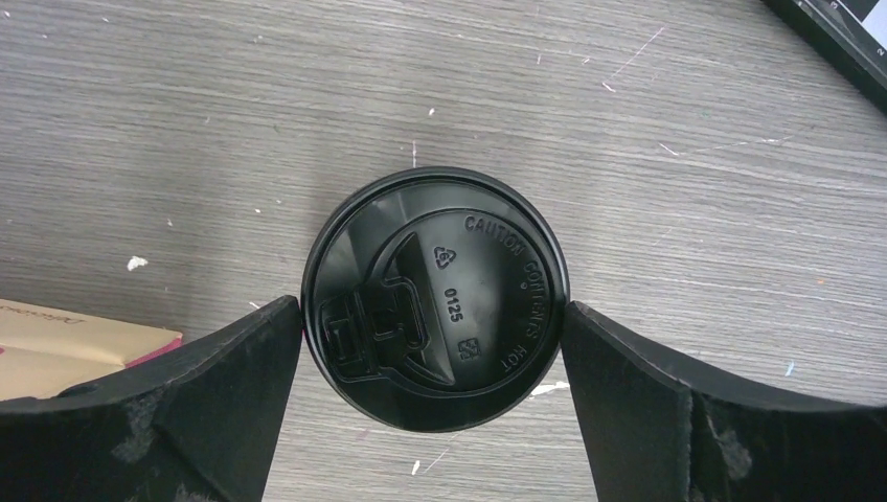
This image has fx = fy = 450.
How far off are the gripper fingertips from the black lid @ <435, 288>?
0.4 inches
